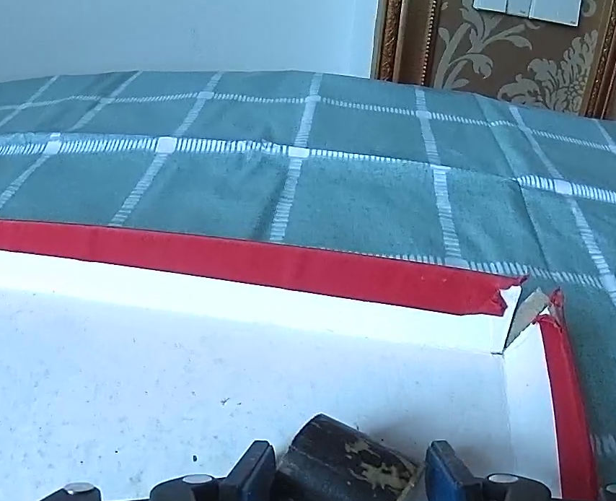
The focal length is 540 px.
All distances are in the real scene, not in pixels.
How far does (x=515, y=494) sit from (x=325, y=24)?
728mm

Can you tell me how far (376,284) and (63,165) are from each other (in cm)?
24.2

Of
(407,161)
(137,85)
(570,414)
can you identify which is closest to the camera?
(570,414)

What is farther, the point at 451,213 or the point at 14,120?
the point at 14,120

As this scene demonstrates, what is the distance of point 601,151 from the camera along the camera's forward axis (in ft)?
1.31

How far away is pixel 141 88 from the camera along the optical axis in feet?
1.49

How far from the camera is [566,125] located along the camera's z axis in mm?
438

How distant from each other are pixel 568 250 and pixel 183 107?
11.78 inches

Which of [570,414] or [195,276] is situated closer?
[570,414]

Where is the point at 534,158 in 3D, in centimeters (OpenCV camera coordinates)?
(16.3, -7.1, 36.8)

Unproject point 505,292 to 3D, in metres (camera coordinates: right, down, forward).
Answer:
(0.074, 0.015, 0.194)

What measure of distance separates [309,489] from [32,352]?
0.13 m

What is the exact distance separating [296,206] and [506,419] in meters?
0.16

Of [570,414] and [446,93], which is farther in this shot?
[446,93]

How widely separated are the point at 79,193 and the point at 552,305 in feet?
0.86

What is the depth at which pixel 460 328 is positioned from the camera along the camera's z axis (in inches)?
7.95

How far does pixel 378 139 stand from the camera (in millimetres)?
373

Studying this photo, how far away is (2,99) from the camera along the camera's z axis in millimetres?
454

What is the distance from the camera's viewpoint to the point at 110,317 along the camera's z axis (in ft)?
0.69

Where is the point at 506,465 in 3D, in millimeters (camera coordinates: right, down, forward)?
(67, 72, 163)

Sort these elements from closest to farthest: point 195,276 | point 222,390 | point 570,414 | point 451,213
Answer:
1. point 570,414
2. point 222,390
3. point 195,276
4. point 451,213

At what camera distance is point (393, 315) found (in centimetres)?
20.4

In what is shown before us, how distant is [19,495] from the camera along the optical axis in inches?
5.76
